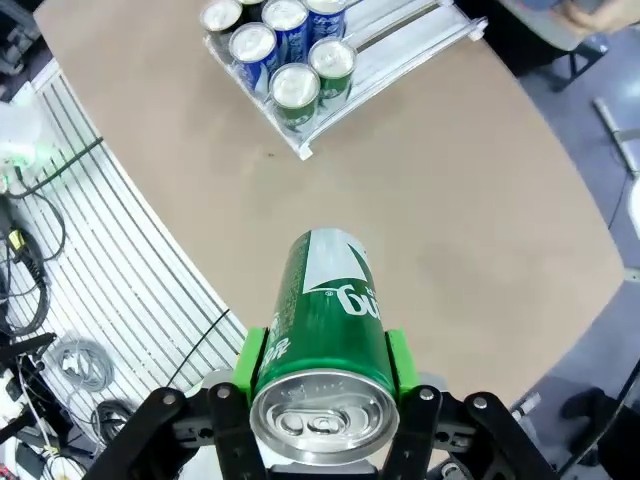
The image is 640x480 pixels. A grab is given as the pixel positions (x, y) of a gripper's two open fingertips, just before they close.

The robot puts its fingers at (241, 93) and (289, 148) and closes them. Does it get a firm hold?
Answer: No

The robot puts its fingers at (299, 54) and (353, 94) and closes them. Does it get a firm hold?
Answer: Yes

